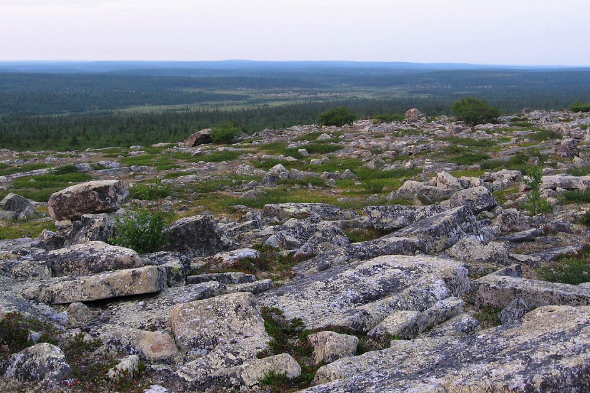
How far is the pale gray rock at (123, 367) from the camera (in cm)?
567.2
